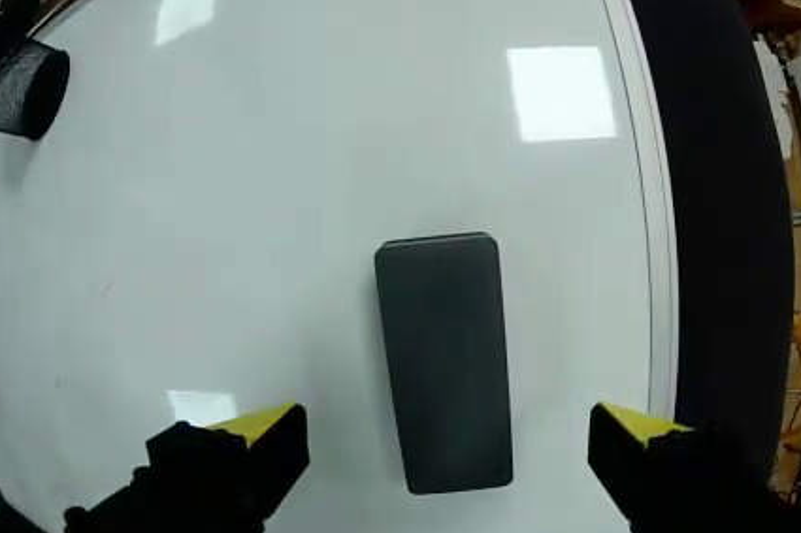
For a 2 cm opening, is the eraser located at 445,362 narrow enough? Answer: No
